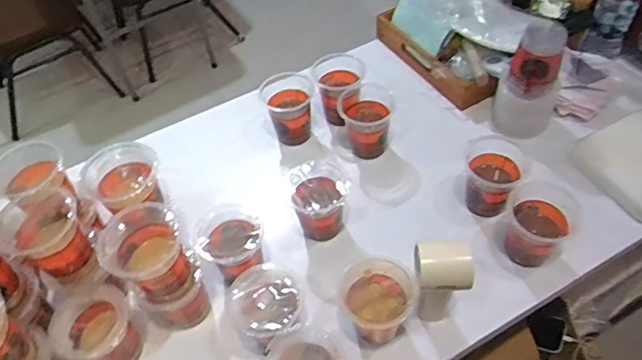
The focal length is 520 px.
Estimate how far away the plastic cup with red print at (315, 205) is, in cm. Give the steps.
Opposite edges: (319, 159), (319, 241)
Physical size ~ 11.8 cm
Size in pixels = 241 - 159 = 82 px
Distance = focal length * physical size / size in pixels = 520 * 11.8 / 82 = 74.8 cm
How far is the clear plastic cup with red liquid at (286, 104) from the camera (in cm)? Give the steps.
Opposite edges: (287, 72), (287, 146)
Physical size ~ 12.4 cm
Size in pixels = 146 - 72 = 74 px
Distance = focal length * physical size / size in pixels = 520 * 12.4 / 74 = 87.1 cm
